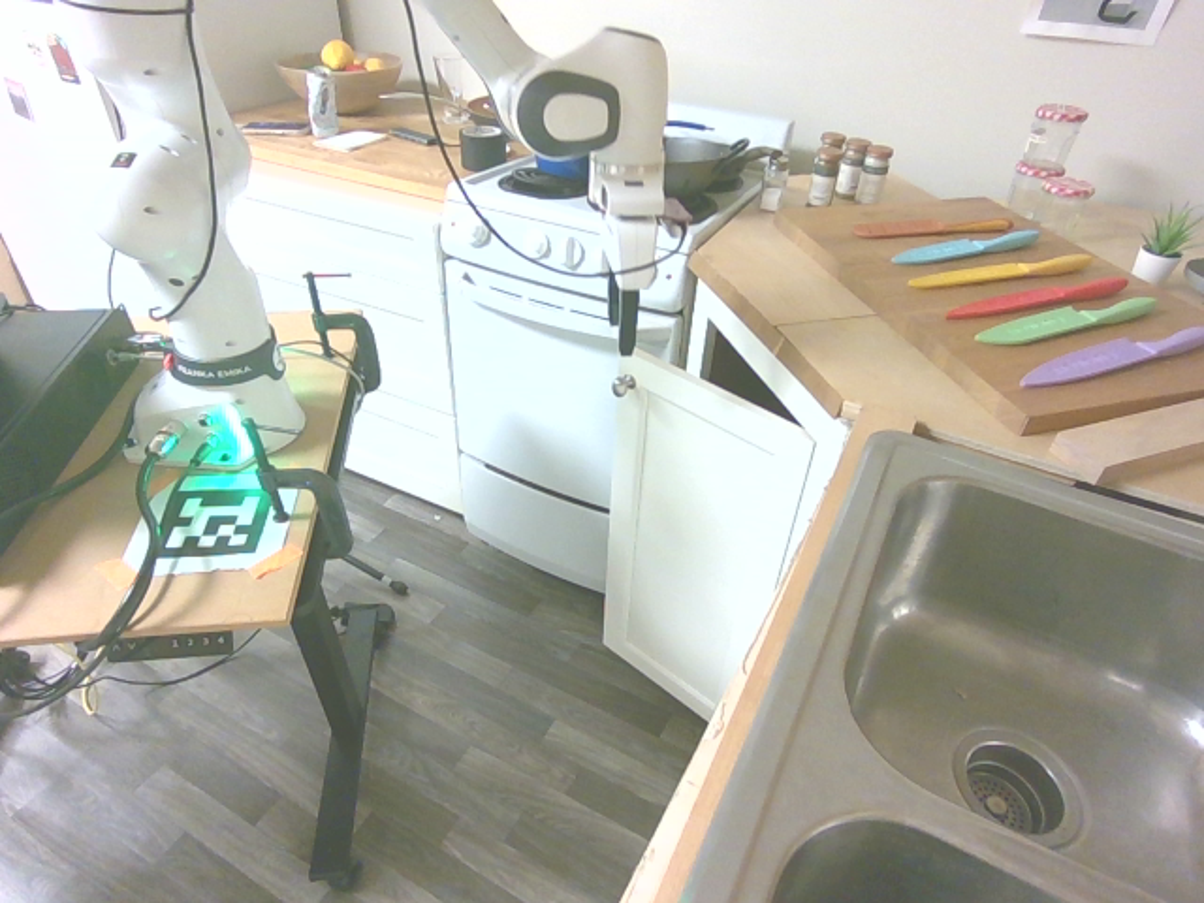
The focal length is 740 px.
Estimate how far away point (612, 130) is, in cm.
78.7
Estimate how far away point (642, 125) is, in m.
0.803
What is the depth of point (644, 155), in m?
0.821
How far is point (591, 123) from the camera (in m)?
0.774
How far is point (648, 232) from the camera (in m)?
0.812
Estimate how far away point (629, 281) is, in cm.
83.0
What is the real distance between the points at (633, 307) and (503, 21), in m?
0.344
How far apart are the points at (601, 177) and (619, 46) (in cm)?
13.1
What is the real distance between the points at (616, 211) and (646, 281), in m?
0.082
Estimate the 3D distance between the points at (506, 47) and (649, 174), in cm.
21.4
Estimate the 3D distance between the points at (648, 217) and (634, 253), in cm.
4.2
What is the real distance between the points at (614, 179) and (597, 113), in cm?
7.5
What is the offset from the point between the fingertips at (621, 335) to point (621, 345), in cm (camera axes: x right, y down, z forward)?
-0.1, 1.9, -4.5
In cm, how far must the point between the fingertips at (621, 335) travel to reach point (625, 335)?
5.5
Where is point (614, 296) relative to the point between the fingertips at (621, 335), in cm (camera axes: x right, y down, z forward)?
-1.0, -5.4, 1.3
